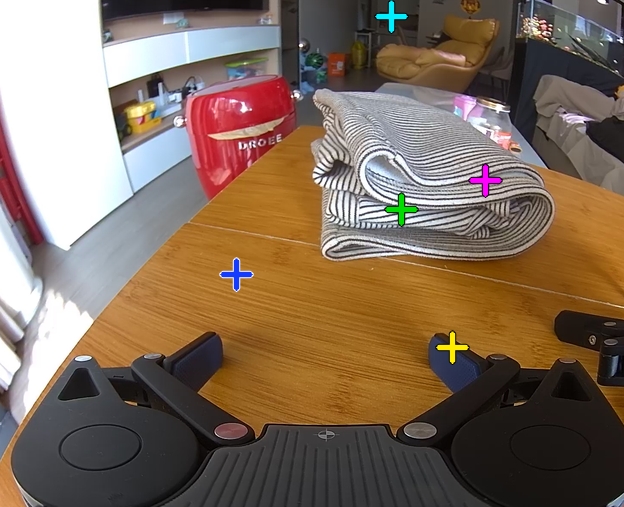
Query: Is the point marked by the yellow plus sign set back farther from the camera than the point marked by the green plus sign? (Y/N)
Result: N
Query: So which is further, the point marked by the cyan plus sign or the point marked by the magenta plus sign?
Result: the point marked by the cyan plus sign
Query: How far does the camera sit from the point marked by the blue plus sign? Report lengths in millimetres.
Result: 201 millimetres
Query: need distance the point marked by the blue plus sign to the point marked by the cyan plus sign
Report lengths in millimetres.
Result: 6548 millimetres
